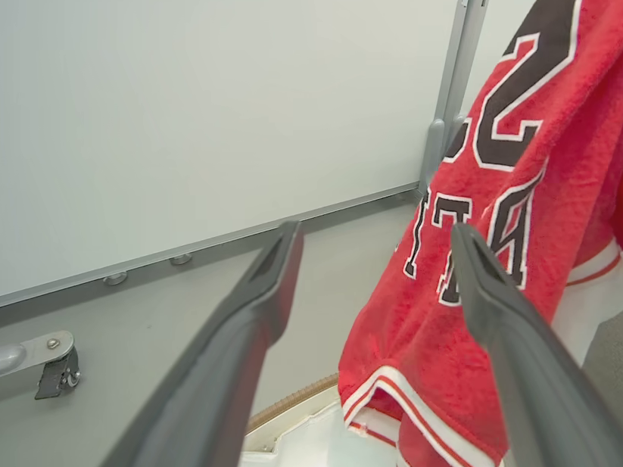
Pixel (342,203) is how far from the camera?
about 795 millimetres
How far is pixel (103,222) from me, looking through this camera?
about 599 millimetres
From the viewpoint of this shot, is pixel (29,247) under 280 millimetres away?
no
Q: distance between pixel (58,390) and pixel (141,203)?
about 275 millimetres
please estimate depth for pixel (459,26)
about 650 millimetres
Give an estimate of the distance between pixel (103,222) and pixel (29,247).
about 100 millimetres
